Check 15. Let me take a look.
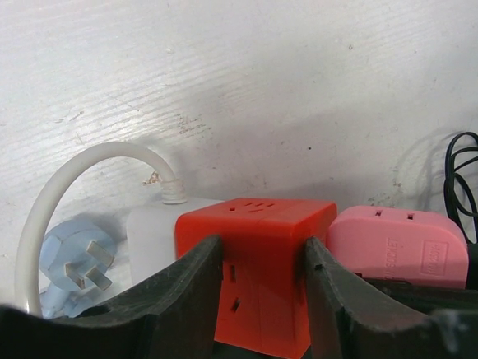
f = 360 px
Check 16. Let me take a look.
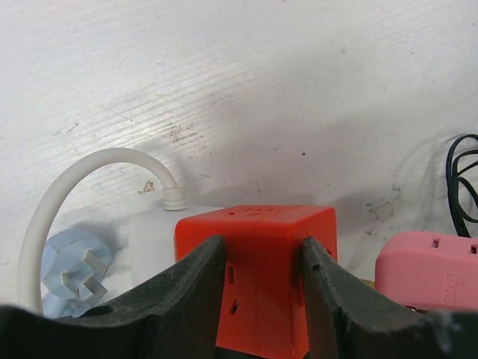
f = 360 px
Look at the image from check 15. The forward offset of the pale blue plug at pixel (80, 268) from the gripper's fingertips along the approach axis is 1.0 centimeters.
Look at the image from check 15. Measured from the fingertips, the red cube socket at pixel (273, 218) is 1.2 centimeters away.
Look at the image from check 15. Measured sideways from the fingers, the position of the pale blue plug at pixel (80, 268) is 9.9 centimeters to the left.
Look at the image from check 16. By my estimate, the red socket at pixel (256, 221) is 14.6 centimeters from the camera.
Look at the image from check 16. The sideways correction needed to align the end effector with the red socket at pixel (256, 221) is 0.2 centimeters to the left.
